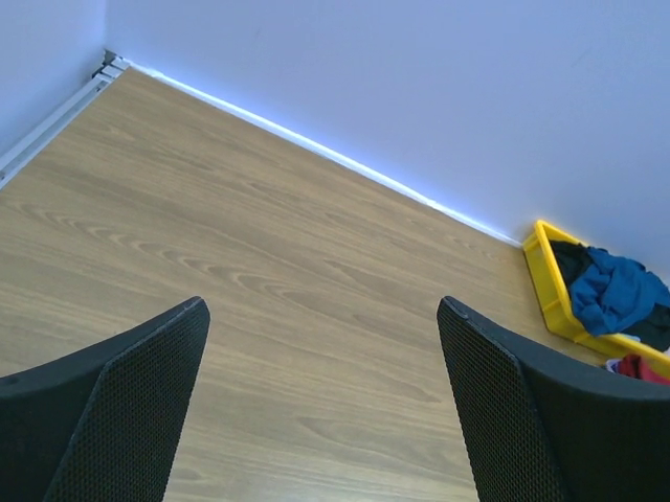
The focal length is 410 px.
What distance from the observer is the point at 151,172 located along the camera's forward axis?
0.519 m

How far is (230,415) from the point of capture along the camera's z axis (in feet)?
1.259

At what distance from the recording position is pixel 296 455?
389 mm

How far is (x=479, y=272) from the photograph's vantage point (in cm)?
71.9

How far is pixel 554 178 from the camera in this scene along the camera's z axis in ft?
2.476

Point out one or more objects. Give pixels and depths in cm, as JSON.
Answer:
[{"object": "yellow tray", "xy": [544, 280], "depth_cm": 74.7}, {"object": "teal shirt", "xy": [618, 293], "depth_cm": 69.5}]

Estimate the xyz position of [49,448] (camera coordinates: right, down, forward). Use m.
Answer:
(-0.049, 0.033, 0.069)

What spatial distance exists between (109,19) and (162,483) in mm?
721

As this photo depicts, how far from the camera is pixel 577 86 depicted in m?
0.631

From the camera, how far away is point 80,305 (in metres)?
0.381

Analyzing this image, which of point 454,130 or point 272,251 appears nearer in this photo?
point 272,251

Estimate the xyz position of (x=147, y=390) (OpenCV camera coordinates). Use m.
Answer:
(-0.049, 0.034, 0.104)

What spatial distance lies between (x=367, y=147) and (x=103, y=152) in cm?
42.1

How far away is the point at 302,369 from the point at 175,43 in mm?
536

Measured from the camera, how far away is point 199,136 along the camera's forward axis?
60.1 cm

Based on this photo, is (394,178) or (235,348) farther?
(394,178)

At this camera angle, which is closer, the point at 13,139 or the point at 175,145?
the point at 13,139

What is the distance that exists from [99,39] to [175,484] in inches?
25.18
